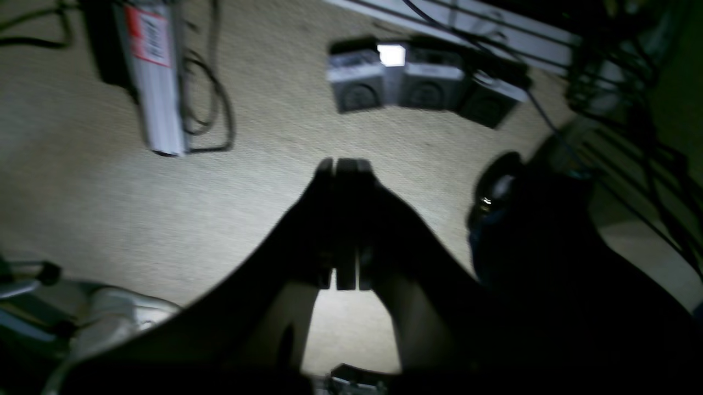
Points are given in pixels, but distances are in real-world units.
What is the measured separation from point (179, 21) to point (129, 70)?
4.99 inches

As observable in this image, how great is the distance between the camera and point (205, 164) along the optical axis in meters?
0.710

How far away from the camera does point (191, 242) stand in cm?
88.2

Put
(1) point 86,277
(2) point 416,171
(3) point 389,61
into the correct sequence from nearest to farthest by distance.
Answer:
1. (3) point 389,61
2. (2) point 416,171
3. (1) point 86,277

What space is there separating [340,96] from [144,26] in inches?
13.03

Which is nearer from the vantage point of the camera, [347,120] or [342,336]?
[347,120]

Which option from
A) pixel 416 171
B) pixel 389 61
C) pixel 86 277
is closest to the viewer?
pixel 389 61

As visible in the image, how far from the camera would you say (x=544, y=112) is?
0.614 meters

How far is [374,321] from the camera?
1124 millimetres

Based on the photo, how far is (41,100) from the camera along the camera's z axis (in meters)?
0.622

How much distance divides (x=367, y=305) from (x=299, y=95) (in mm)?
753

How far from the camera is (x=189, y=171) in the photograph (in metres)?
0.725

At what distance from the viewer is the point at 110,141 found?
67.7cm

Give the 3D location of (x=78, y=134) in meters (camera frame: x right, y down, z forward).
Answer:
(-0.615, -0.144, 0.668)

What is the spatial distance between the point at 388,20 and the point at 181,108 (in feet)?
1.369

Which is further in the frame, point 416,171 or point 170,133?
point 416,171

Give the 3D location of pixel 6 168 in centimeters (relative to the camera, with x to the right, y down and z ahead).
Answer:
(-85.8, -7.4, 73.0)

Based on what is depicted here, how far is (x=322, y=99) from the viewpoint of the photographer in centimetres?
60.8

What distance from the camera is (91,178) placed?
29.27 inches

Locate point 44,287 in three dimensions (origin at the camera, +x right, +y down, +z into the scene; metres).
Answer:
(-1.047, 0.304, 1.007)

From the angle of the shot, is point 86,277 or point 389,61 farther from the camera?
point 86,277

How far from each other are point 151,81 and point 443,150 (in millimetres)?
593

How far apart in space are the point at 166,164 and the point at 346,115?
449mm
